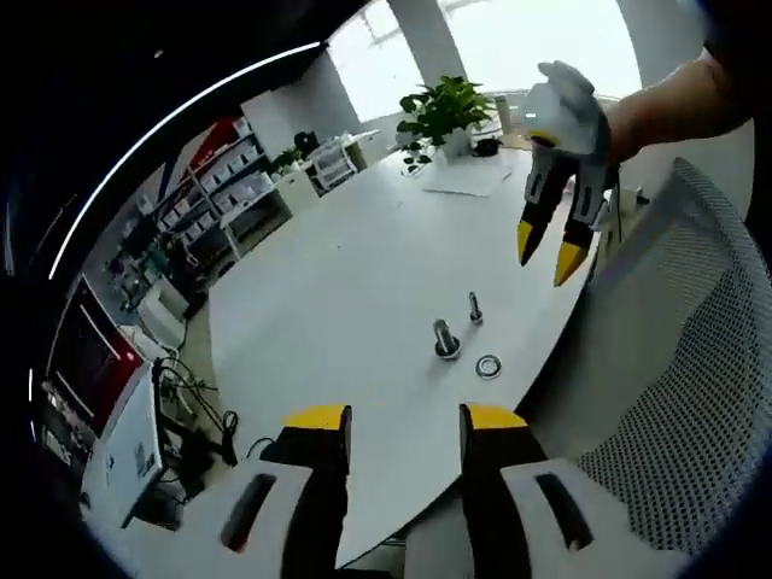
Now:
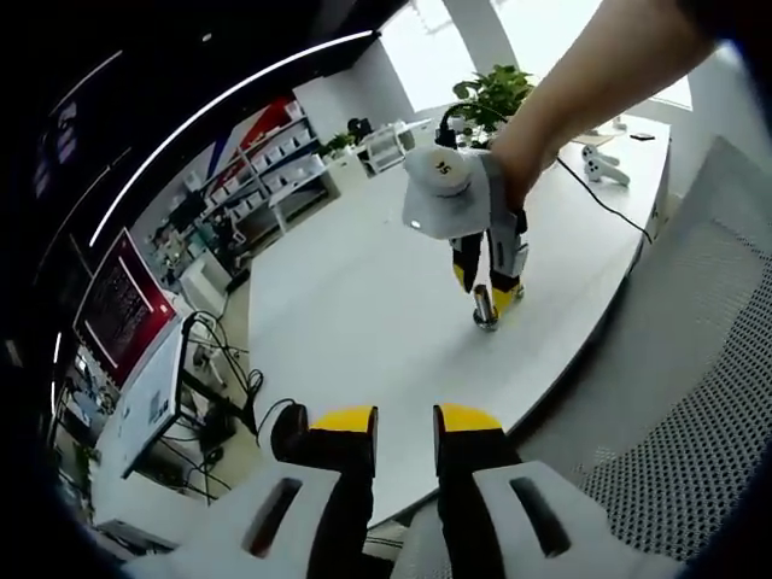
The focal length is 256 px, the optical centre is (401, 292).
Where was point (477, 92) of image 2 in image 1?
[424, 104]
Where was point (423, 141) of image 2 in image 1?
[370, 152]
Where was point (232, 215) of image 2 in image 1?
[184, 238]
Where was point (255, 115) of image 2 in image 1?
[203, 133]
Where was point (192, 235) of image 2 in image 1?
[146, 261]
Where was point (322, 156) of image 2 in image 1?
[270, 173]
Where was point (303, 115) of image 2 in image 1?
[250, 131]
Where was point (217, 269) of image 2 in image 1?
[174, 295]
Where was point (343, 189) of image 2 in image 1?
[293, 208]
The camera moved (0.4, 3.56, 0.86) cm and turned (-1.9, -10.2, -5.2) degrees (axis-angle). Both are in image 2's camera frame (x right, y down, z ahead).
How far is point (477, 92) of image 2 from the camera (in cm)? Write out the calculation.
Match in image 1: (424, 104)
Lens distortion: too large to triangulate
Depth by eye ~ 77.0 cm
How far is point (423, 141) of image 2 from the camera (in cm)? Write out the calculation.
Match in image 1: (370, 152)
Lens distortion: too large to triangulate
Depth by eye ~ 304.8 cm
